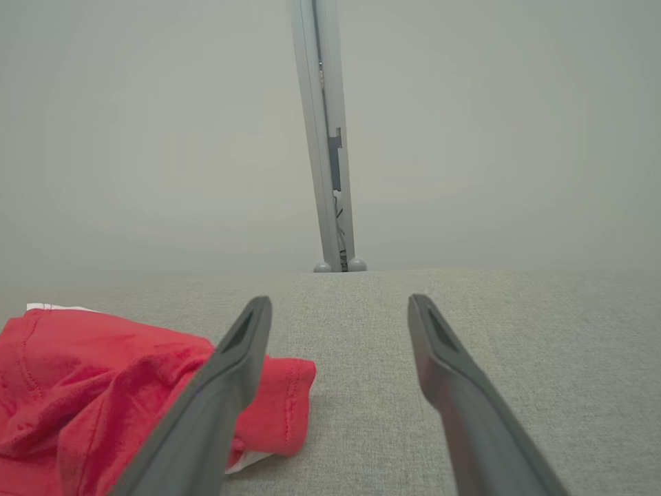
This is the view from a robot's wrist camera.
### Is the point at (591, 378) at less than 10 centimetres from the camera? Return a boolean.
false

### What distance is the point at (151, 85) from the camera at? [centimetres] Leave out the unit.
62.6

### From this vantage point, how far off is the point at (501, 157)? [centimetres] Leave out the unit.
61.1

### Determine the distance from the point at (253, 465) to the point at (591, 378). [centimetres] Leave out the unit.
23.7

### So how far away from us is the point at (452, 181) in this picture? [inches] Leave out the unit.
25.2

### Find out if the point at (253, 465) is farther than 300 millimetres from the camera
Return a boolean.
false

